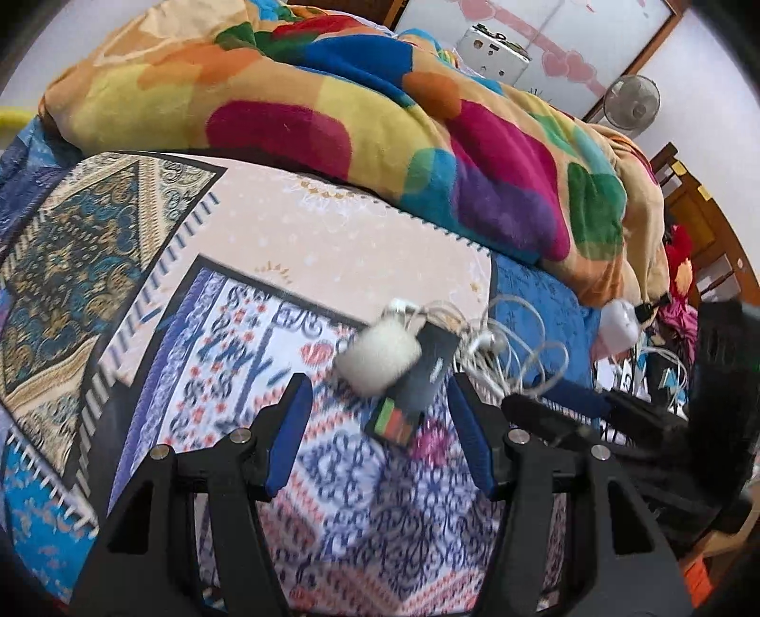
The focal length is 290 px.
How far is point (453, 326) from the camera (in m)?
0.19
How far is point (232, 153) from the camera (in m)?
0.21
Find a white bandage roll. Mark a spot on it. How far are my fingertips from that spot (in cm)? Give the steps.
Where the fingertips would meet: pixel (380, 382), depth ≈ 13.1 cm
White bandage roll: pixel (384, 352), depth ≈ 12.7 cm
Forward = object depth − fingertip depth = 12.7 − 13.1 = -0.4 cm
Right of the fingertips ≈ 0.2 cm
Down from the fingertips ≈ -1.5 cm
Distance = √(forward² + right² + down²) = √((-0.4)² + 0.2² + (-1.5)²) = 1.6 cm
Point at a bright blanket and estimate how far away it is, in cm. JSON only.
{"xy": [309, 88], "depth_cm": 20.6}
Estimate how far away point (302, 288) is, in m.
0.16
